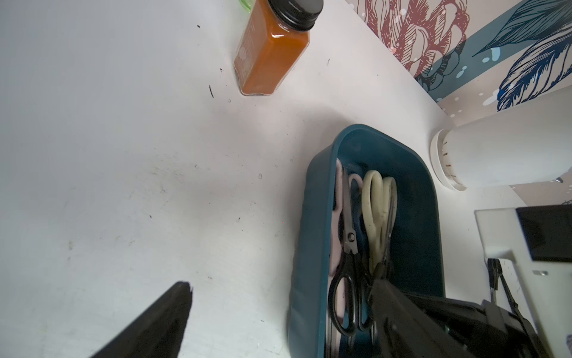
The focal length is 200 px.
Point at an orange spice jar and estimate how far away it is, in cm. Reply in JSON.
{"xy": [275, 41], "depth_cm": 15.9}
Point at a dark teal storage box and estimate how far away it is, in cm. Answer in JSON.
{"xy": [364, 149], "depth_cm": 24.5}
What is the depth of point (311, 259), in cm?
17.4
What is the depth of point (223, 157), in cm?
20.2
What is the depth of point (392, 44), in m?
0.429
